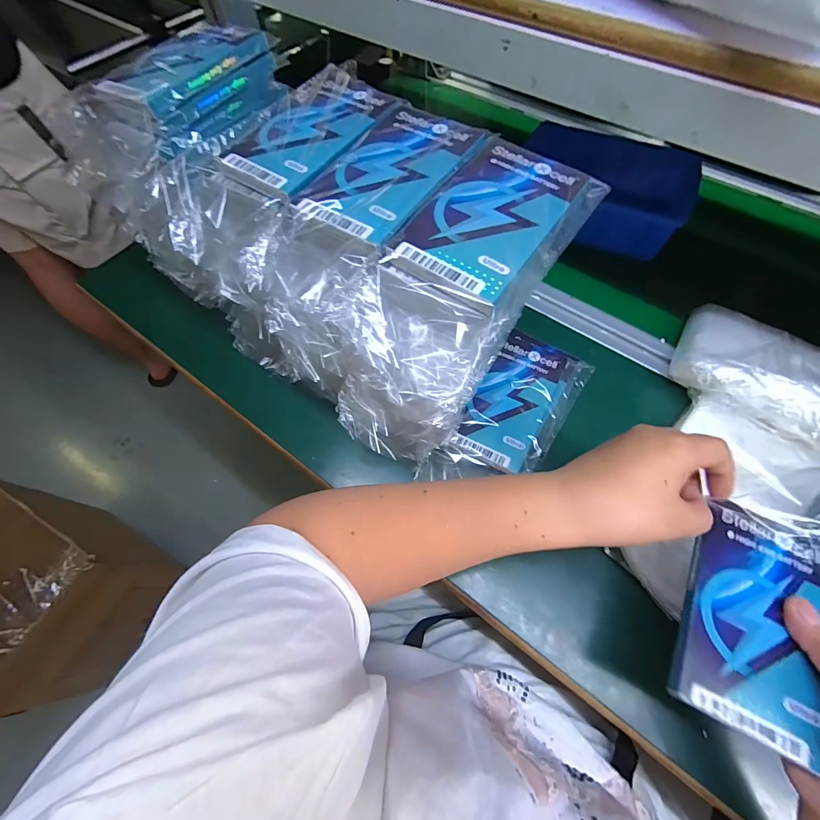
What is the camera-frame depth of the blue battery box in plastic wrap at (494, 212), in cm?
25.1
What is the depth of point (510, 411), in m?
0.358
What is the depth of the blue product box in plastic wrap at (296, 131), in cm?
29.3
